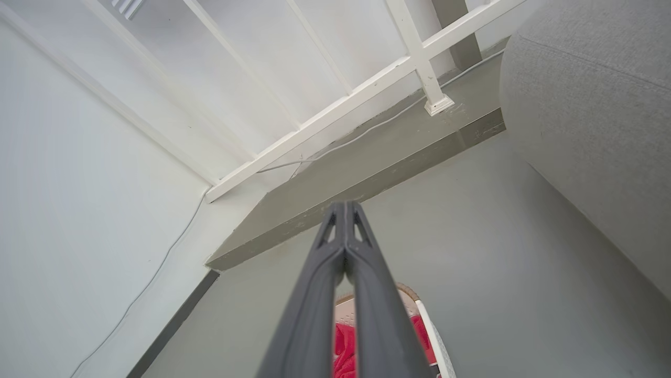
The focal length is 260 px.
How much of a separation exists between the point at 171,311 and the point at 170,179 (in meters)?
0.488

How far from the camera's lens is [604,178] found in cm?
25.5

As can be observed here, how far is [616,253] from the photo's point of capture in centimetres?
36.5

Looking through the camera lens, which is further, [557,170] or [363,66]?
[363,66]

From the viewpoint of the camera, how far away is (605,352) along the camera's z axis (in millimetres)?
306

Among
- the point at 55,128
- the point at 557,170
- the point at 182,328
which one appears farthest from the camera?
the point at 182,328

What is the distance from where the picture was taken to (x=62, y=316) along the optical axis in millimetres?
732

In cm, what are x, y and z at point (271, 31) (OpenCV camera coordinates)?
(-20.6, -50.6, 82.7)

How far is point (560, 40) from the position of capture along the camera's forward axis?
0.908 feet

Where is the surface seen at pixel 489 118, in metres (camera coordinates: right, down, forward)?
(0.379, -0.169, 0.628)

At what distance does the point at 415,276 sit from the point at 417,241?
85 millimetres

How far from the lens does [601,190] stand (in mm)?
269

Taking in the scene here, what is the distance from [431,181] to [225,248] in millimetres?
764

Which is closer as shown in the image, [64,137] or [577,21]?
[577,21]

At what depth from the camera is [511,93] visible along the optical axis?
0.377 metres

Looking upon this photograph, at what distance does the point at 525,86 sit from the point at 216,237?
1.016m

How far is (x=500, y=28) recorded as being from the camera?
2.597 feet

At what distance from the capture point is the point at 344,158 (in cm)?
89.2

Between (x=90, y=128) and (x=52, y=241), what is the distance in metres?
0.339

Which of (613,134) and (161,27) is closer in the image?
(613,134)

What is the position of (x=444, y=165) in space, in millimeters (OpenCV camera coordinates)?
(291, -58, 689)

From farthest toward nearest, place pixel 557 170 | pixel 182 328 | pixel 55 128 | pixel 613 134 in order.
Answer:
1. pixel 182 328
2. pixel 55 128
3. pixel 557 170
4. pixel 613 134

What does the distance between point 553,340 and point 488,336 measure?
0.084 meters
